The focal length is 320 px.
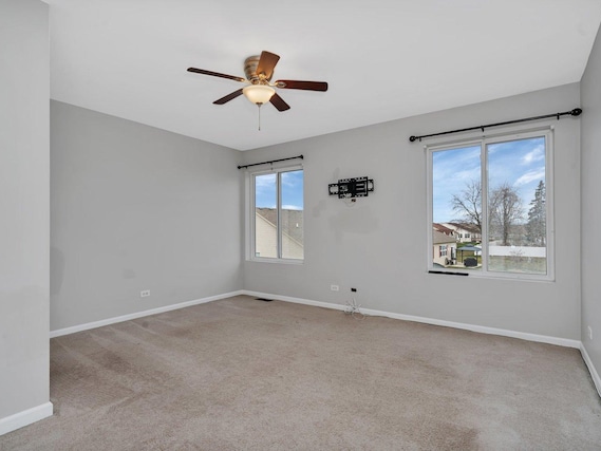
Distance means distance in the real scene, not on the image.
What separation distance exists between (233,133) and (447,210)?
335 centimetres

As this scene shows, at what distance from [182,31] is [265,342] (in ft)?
9.94

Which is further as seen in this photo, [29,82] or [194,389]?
[194,389]

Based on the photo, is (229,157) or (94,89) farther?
(229,157)

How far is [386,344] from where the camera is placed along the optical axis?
135 inches

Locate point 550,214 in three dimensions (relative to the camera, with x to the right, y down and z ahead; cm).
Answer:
(268, -11, 340)

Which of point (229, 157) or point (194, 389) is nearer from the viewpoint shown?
point (194, 389)

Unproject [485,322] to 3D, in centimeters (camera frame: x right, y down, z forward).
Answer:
(218, 114, 376)

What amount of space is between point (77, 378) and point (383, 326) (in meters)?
3.21

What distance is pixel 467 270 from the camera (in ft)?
12.9

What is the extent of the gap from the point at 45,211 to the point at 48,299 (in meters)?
0.59

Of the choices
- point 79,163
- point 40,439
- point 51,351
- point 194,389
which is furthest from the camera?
point 79,163

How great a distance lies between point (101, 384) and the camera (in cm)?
258

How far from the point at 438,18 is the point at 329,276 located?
3.61 meters

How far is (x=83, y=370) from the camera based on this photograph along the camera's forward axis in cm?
283

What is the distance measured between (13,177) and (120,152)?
2.54 meters

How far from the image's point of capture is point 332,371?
2811 mm

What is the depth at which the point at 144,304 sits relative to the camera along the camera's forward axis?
4.60 m

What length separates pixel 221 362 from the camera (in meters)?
3.00

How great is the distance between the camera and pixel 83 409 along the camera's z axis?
7.35 ft

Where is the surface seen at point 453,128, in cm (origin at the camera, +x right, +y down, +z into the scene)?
(192, -122, 401)

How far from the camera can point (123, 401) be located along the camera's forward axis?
2.34 m

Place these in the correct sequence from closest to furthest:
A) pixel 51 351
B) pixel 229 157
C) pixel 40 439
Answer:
1. pixel 40 439
2. pixel 51 351
3. pixel 229 157
